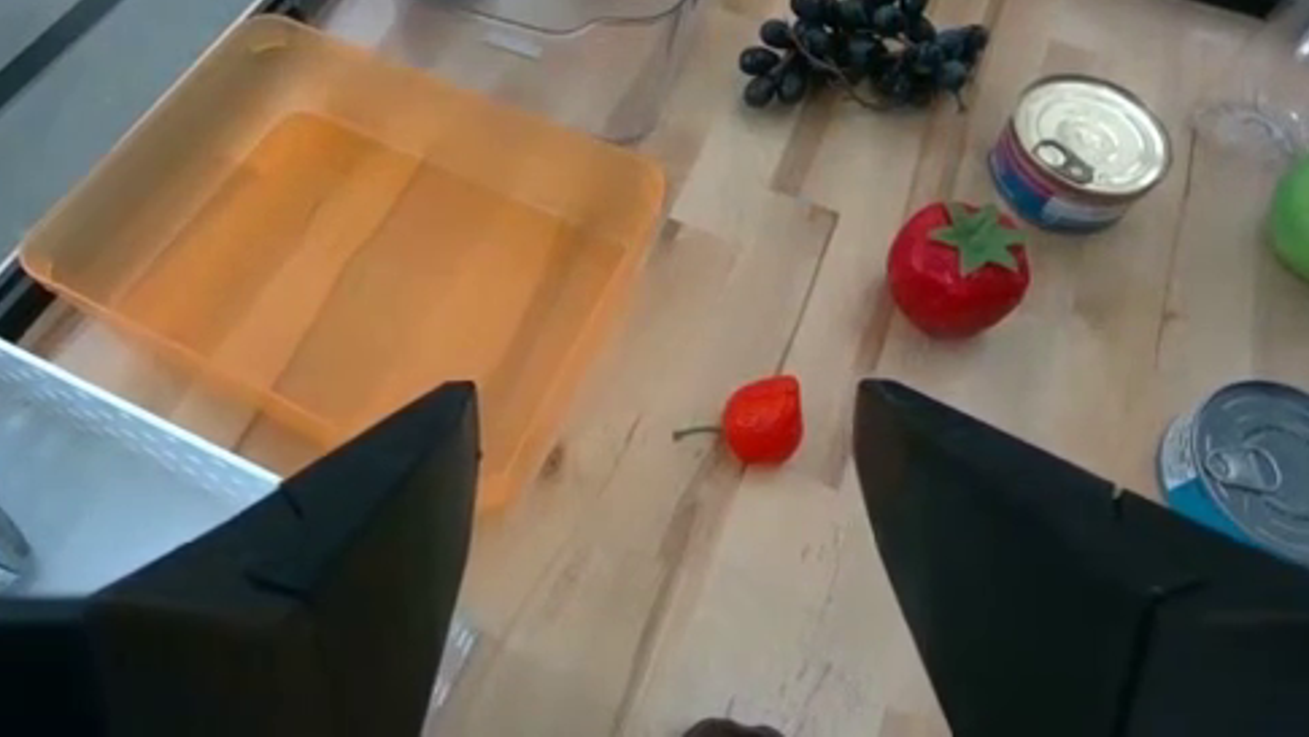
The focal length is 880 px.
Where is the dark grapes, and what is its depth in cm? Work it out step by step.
Position in the image: (862, 36)
Opposite edges: (759, 40), (986, 40)
Size in pixels = 986 - 759 = 227 px
Actual size ≈ 13.7 cm
Distance = focal length × actual size / size in pixels = 880 × 13.7 / 227 = 53.1 cm
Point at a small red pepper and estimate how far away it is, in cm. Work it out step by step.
Position in the image: (754, 422)
Opposite edges: (738, 387), (738, 462)
Size in pixels = 462 - 387 = 75 px
Actual size ≈ 3.5 cm
Distance = focal length × actual size / size in pixels = 880 × 3.5 / 75 = 41.1 cm
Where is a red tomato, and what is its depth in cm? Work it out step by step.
Position in the image: (956, 271)
Opposite edges: (958, 203), (958, 338)
Size in pixels = 338 - 203 = 135 px
Actual size ≈ 6.6 cm
Distance = focal length × actual size / size in pixels = 880 × 6.6 / 135 = 43.0 cm
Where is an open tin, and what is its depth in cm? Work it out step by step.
Position in the image: (1078, 149)
Opposite edges: (1017, 97), (1126, 205)
Size in pixels = √((1126 - 1017)² + (205 - 97)²) = 153 px
Actual size ≈ 8.2 cm
Distance = focal length × actual size / size in pixels = 880 × 8.2 / 153 = 47.2 cm
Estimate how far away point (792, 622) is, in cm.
37.8
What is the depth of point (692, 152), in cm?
51.7
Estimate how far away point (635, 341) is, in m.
0.451
